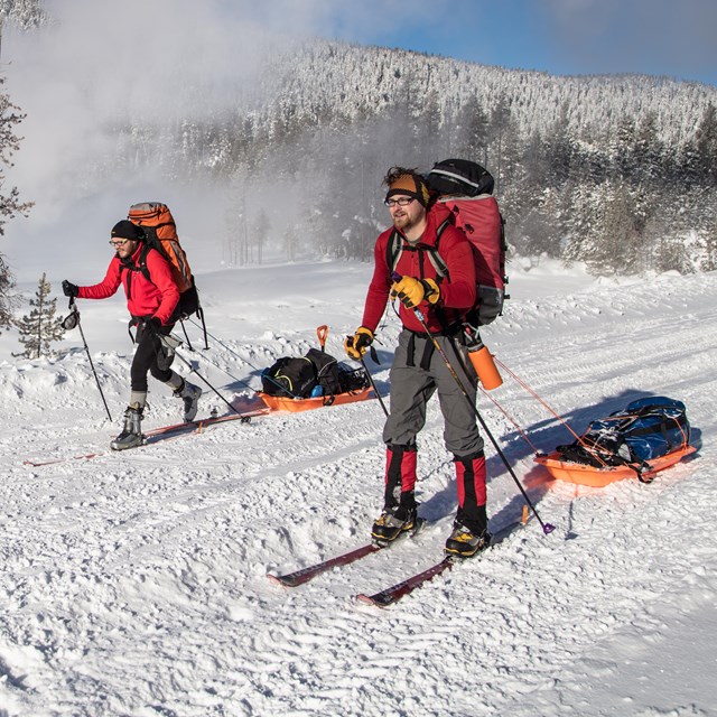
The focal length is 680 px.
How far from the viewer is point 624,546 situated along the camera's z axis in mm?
4074

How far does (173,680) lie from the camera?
283 centimetres

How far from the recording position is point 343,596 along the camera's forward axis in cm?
355

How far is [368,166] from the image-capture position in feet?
235

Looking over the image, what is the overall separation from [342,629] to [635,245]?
5159cm

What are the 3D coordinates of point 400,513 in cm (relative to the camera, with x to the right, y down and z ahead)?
(26, 98, 429)

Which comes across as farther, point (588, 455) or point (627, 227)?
point (627, 227)

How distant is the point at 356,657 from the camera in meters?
2.98

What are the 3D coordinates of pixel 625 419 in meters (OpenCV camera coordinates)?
(2.28, 0.52, 5.84)

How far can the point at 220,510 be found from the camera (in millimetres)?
4621

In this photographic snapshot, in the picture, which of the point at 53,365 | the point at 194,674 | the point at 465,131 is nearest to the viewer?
the point at 194,674

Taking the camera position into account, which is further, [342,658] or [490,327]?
[490,327]

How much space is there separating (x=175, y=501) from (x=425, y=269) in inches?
97.1

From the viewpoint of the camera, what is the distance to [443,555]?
4.16 meters

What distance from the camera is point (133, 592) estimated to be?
11.6ft

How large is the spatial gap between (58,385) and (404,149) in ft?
233

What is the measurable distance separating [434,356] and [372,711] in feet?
6.76

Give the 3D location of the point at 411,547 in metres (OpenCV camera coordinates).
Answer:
(0.33, 1.17, 4.24)

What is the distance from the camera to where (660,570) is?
3.71 metres

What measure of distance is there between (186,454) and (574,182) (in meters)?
74.0

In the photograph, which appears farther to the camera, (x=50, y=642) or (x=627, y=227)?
(x=627, y=227)

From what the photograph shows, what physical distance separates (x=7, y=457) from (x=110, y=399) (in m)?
2.29

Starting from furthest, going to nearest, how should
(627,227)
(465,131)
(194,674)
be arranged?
(465,131)
(627,227)
(194,674)
